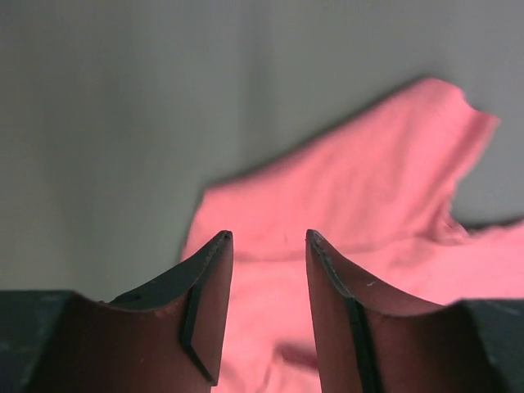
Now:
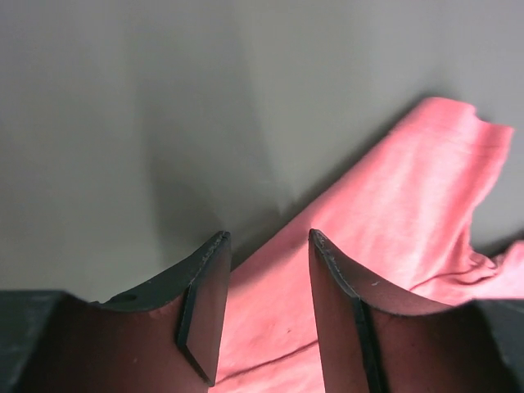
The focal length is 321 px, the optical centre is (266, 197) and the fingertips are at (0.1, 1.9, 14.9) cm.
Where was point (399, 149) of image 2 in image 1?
[392, 114]
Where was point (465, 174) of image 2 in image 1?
[449, 148]
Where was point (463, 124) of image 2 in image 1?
[451, 102]
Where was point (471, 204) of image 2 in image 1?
[452, 174]
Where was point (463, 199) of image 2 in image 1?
[446, 169]
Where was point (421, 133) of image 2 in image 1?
[413, 104]
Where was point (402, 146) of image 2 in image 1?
[395, 112]
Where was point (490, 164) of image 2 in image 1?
[473, 145]
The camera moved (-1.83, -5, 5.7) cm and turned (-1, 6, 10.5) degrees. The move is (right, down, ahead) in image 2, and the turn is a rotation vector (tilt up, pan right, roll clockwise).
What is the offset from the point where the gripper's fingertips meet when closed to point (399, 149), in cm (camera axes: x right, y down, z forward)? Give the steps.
In image 1: (392, 114)
Lens distortion: small
Without the rotation = (392, 114) rotated by (1, -6, -10.5) degrees = (338, 93)
Disparity in x = 338 - 399 = -61 px
Pixels from centre = 338 - 266 = 72 px
Depth = (focal length × move right - pixels from centre × move ahead) / disparity = (321 × (-1.83) - 72 × 5.7) / (-61) = (-587.43 - 410.4) / (-61) = -997.83 / (-61) = 16.4 cm
Right of the camera = (x - centre x) × depth / focal length = (399 - 266) × 16.4 / 321 = 6.8 cm
Down from the camera = (y - centre y) × depth / focal length = (149 - 197) × 16.4 / 321 = -2.5 cm
From the fingertips = (right, down, depth) - fingertips = (6.8, -2.5, 16.4) - (0.1, 1.9, 14.9) = (6.7, -4.4, 1.5) cm
Would the fingertips close on that exact spot? no
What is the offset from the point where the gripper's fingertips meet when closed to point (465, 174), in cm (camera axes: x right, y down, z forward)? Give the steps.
In image 1: (449, 148)
Lens distortion: small
Without the rotation = (449, 148) rotated by (1, -6, -10.5) degrees = (396, 117)
Disparity in x = 396 - 465 = -69 px
Pixels from centre = 396 - 266 = 130 px
Depth = (focal length × move right - pixels from centre × move ahead) / disparity = (321 × (-1.83) - 130 × 5.7) / (-69) = (-587.43 - 741) / (-69) = -1328.43 / (-69) = 19.3 cm
Right of the camera = (x - centre x) × depth / focal length = (465 - 266) × 19.3 / 321 = 12.0 cm
Down from the camera = (y - centre y) × depth / focal length = (174 - 197) × 19.3 / 321 = -1.4 cm
From the fingertips = (right, down, depth) - fingertips = (12.0, -1.4, 19.3) - (0.1, 1.9, 14.9) = (11.9, -3.3, 4.4) cm
Would the fingertips close on that exact spot? no
